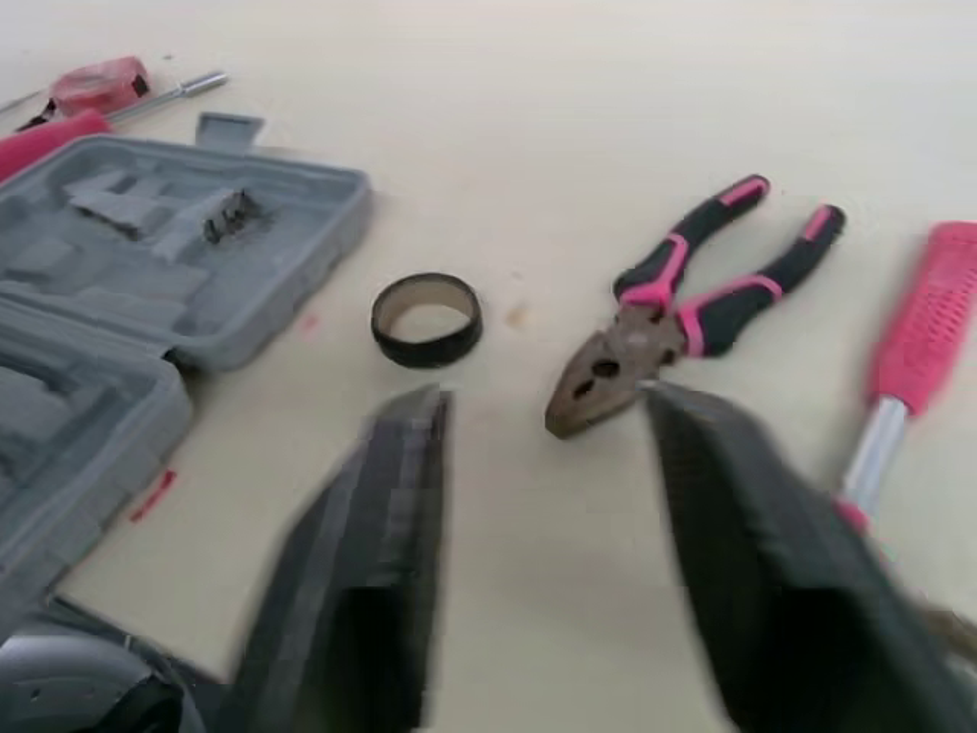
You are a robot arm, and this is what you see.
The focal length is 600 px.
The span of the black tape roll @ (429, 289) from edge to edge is 42 mm.
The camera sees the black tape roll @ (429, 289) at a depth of 244 mm.
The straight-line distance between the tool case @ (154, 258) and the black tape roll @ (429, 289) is 130 mm.
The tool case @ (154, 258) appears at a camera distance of 268 mm.
